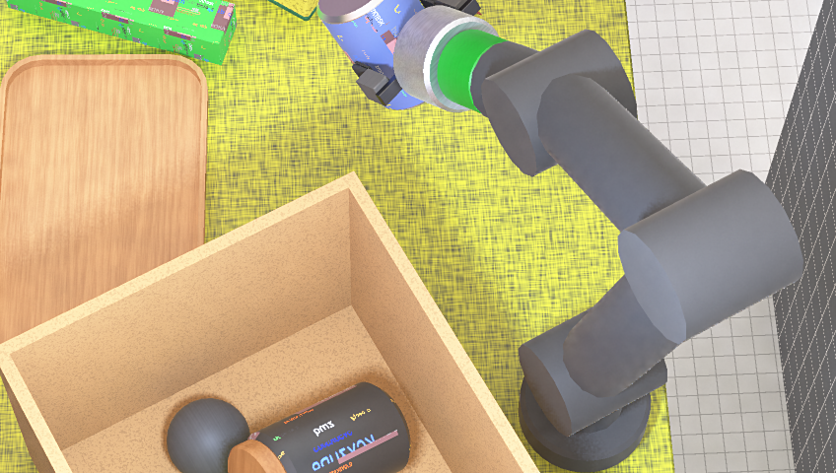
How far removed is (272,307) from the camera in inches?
76.09

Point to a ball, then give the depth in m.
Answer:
[205, 436], 1.891 m

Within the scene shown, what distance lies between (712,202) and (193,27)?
70.7 centimetres

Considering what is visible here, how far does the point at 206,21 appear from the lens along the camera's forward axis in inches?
82.20

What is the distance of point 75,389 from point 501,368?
35.6cm

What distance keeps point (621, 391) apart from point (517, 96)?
0.256 m

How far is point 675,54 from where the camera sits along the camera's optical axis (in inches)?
123.24

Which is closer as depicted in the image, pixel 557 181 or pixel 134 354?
pixel 134 354

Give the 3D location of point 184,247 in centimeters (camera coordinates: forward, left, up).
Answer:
(203.3, 19.6, -1.0)

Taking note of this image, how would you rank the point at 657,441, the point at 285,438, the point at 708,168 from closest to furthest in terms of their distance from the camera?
the point at 285,438 → the point at 657,441 → the point at 708,168

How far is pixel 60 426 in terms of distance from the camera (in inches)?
75.23

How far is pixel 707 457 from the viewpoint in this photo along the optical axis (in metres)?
2.891

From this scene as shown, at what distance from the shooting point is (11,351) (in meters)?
1.755

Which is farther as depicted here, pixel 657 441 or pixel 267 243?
pixel 657 441

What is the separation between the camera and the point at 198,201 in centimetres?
204.0

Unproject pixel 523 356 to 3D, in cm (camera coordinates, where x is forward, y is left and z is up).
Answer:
(188.4, -8.2, -9.3)

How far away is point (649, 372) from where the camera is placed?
1.861 m

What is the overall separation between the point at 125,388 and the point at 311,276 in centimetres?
17.1
